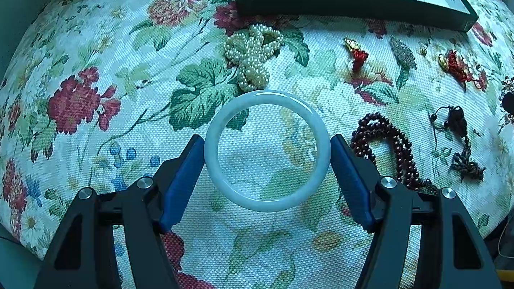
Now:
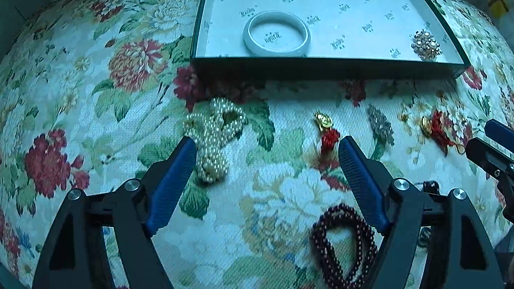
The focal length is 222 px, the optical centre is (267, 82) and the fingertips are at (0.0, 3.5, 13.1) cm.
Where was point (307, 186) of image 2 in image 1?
[343, 98]
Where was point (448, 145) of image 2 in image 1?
[466, 80]
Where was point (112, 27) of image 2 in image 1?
out of view
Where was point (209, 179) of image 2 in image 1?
[251, 87]
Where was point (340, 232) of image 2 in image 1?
[378, 146]
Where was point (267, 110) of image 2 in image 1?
[301, 36]
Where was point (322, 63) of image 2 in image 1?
out of view
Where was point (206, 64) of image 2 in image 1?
out of view
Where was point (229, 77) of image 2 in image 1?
[265, 13]
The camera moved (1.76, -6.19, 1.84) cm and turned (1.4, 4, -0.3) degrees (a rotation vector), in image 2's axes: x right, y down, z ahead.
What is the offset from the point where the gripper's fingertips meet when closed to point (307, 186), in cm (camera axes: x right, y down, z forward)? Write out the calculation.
Same point in image 1: (343, 98)
Lens distortion: too large to triangulate
Estimated depth ≈ 15.4 cm
Right of the camera ≈ 3.1 cm
Down from the camera ≈ 7.9 cm
From the fingertips = (right, down, depth) - fingertips = (3.1, 7.9, 15.4) - (0.0, 3.5, 13.1) = (3.1, 4.4, 2.3) cm
Between the fingers? no
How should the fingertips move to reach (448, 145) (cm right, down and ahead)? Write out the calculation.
Same point in image 1: (466, 80)
Lens distortion: too large to triangulate
Estimated depth ≈ 16.8 cm
Right of the camera ≈ 18.9 cm
Down from the camera ≈ 6.5 cm
From the fingertips = (right, down, depth) - fingertips = (18.9, 6.5, 16.8) - (0.0, 3.5, 13.1) = (18.9, 3.0, 3.7) cm
Between the fingers? no
